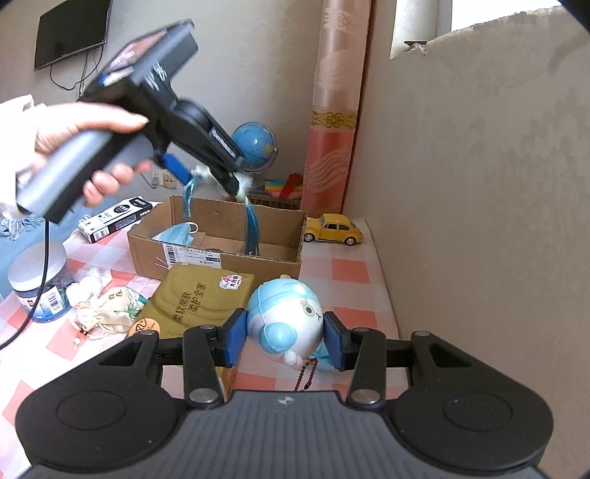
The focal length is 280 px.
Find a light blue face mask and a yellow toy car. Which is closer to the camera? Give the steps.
Light blue face mask: at (179, 233), depth ≈ 37.2 cm
Yellow toy car: at (330, 227), depth ≈ 46.7 cm
Compare the depths: 37.2 < 46.7
Answer: light blue face mask
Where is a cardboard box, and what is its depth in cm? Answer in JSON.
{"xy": [128, 212], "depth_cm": 47.5}
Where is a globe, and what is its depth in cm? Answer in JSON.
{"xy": [254, 138], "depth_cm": 104.6}
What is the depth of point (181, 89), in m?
1.11
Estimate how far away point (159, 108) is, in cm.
17.5
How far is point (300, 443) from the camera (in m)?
0.04
